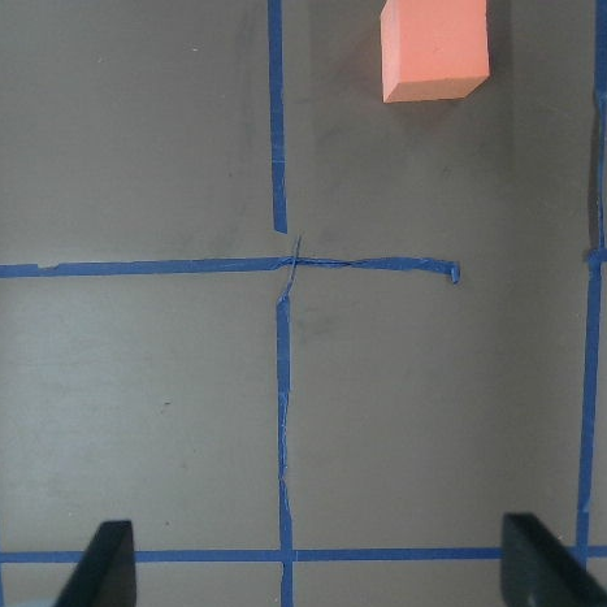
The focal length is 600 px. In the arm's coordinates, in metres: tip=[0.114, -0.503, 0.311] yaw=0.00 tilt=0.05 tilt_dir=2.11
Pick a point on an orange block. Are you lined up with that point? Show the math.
Orange block: at (436, 42)
Where the gripper would land: (298, 363)
Error right in the image ≈ 0.090 m
Error up in the image ≈ 0.213 m
Image right, in the arm's axes = (cos(yaw), sin(yaw)) = (cos(0.00), sin(0.00)) = (1.000, 0.000)
Image up, in the arm's axes = (-sin(yaw), cos(yaw)) = (0.000, 1.000)
Move = error right * image right + error up * image up = 0.090 * (1.000, 0.000) + 0.213 * (0.000, 1.000) = (0.090, 0.213) m
Target = tip + move = (0.114, -0.503) + (0.090, 0.213) = (0.204, -0.290) m
Distance to move = sqrt(0.090^2 + 0.213^2) = 0.231 m
Lined up (within 0.02 m)? 0.231 >= 0.02, so no
